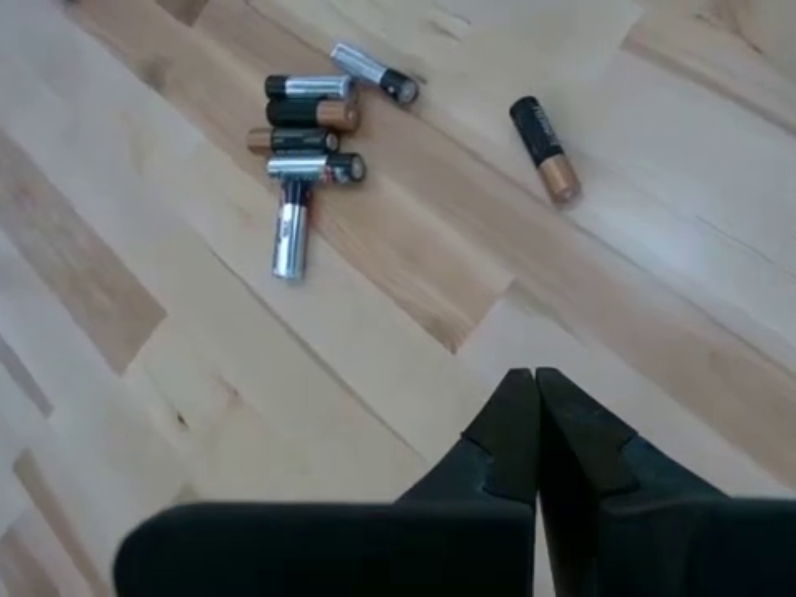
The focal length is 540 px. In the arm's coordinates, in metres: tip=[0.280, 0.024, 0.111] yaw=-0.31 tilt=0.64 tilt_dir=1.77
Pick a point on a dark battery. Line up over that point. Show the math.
Dark battery: pixel (272, 141)
Spot straight below the gripper: (602, 402)
Offset right in the image ≈ -0.157 m
Offset up in the image ≈ 0.132 m
Image right, in the arm's axes = (cos(yaw), sin(yaw)) = (cos(-0.31), sin(-0.31)) = (0.952, -0.305)
Image up, in the arm's axes = (-sin(yaw), cos(yaw)) = (0.305, 0.952)
Move = offset right × image right + offset up × image up = -0.157 × (0.952, -0.305) + 0.132 × (0.305, 0.952) = (-0.109, 0.174) m
Target = tip + move = (0.280, 0.024) + (-0.109, 0.174) = (0.171, 0.198) m
Distance to move = √((-0.109)² + 0.174²) = 0.205 m
Lined up to begin with (within 0.02 m)? 0.205 ≥ 0.02, so no
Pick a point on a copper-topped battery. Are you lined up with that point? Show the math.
Copper-topped battery: pixel (291, 113)
Spot straight below the gripper: (602, 402)
Offset right in the image ≈ -0.146 m
Offset up in the image ≈ 0.145 m
Image right, in the arm's axes = (cos(yaw), sin(yaw)) = (cos(-0.31), sin(-0.31)) = (0.952, -0.305)
Image up, in the arm's axes = (-sin(yaw), cos(yaw)) = (0.305, 0.952)
Move = offset right × image right + offset up × image up = -0.146 × (0.952, -0.305) + 0.145 × (0.305, 0.952) = (-0.095, 0.183) m
Target = tip + move = (0.280, 0.024) + (-0.095, 0.183) = (0.185, 0.207) m
Distance to move = √((-0.095)² + 0.183²) = 0.206 m
Lined up (within 0.02 m)? 0.206 ≥ 0.02, so no
